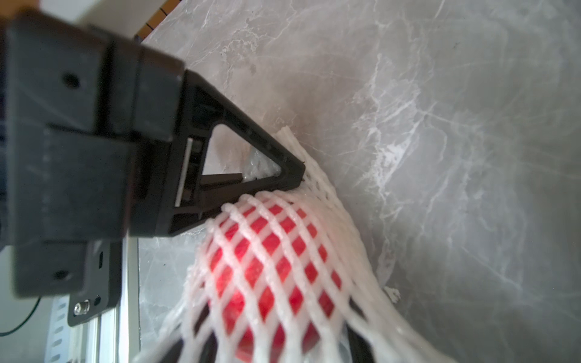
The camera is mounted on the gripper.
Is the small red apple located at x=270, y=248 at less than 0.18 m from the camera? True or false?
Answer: True.
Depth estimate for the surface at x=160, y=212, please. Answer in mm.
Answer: Approx. 82 mm.
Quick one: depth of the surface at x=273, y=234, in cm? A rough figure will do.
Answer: Approx. 9 cm.
